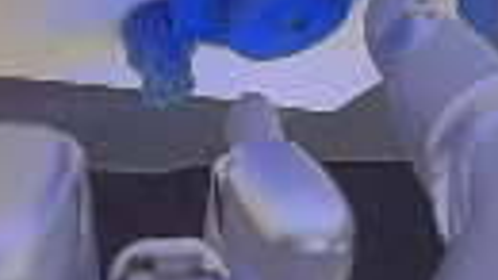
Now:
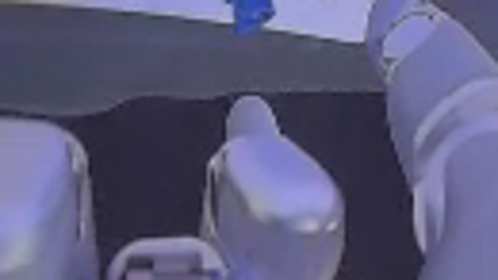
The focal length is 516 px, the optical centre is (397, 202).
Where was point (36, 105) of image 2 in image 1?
out of view
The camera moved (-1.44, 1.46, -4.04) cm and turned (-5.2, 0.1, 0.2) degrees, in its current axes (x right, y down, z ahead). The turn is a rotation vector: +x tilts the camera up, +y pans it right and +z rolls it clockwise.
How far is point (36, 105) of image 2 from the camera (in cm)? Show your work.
Same point in image 1: out of view, so can't triangulate
Depth ≈ 21.0 cm
